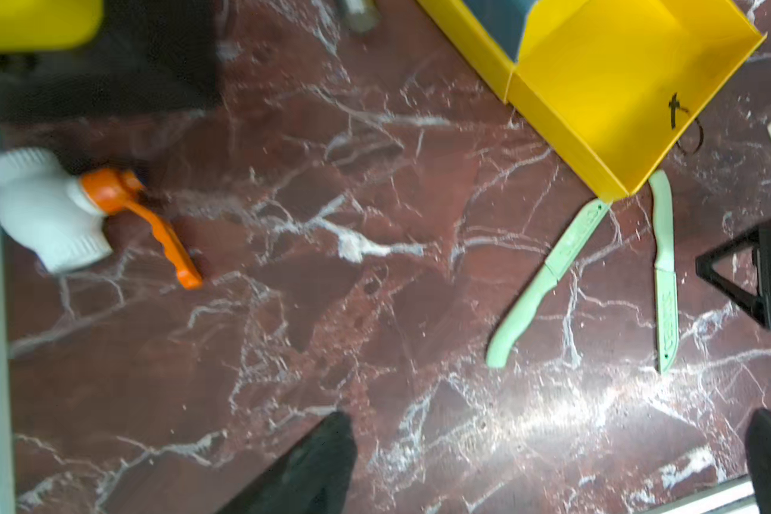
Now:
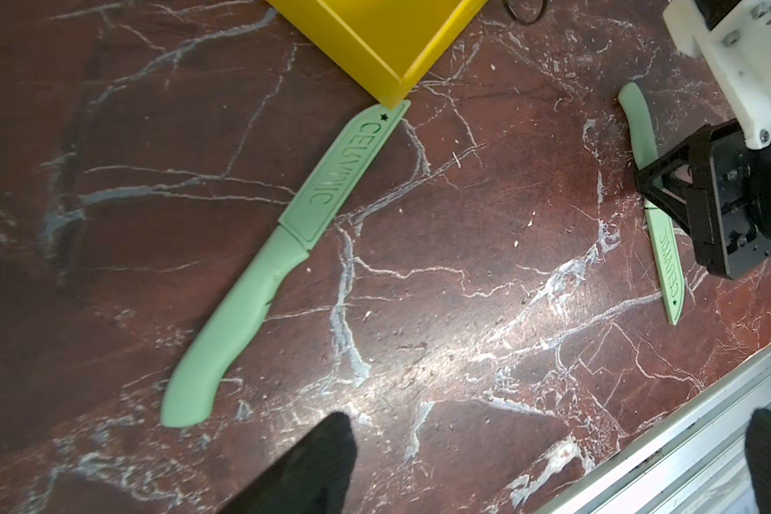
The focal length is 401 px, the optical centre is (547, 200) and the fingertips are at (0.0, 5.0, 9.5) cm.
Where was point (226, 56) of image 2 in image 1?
[528, 173]
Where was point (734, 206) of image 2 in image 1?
out of view
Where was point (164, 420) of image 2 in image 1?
[488, 362]
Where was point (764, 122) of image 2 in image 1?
out of view
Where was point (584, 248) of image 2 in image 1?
[722, 304]
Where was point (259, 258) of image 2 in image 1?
[534, 282]
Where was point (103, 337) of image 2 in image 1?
[465, 313]
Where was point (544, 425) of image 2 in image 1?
[687, 431]
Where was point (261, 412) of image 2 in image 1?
[525, 372]
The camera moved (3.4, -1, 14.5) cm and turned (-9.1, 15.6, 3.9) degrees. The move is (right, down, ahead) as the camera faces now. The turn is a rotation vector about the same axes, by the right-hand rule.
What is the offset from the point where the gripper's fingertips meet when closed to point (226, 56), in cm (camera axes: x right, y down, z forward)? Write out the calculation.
Same point in image 1: (528, 173)
Lens distortion: small
Without the rotation = (528, 173) rotated by (9.1, -15.6, -3.9) degrees = (408, 110)
Parallax in x = 408 − 226 = 182 px
Pixels from centre = 408 − 547 = -139 px
Depth = (focal length × move right − pixels from centre × move ahead) / parallax = (401 × 3.4 − (-139) × 14.5) / 182 = (1363.4 − (-2015.5)) / 182 = 3378.9 / 182 = 18.6 cm
Right of the camera ≈ -14.9 cm
Down from the camera ≈ -6.3 cm
Offset = (right, down, depth) − fingertips = (-14.9, -6.3, 18.6) − (0.0, 5.0, 9.5) = (-14.9, -11.3, 9.1) cm
Would closing now pinch that exact spot? no
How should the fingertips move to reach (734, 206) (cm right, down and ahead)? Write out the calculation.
Same point in image 1: out of view, so can't triangulate
Depth ≈ 19.8 cm
Right of the camera = (x − centre x) × depth / focal length = (734 − 547) × 19.8 / 401 = 9.2 cm
Down from the camera = (y − centre y) × depth / focal length = (206 − 200) × 19.8 / 401 = 0.3 cm
Offset = (right, down, depth) − fingertips = (9.2, 0.3, 19.8) − (0.0, 5.0, 9.5) = (9.2, -4.7, 10.3) cm
Would closing now pinch that exact spot? no
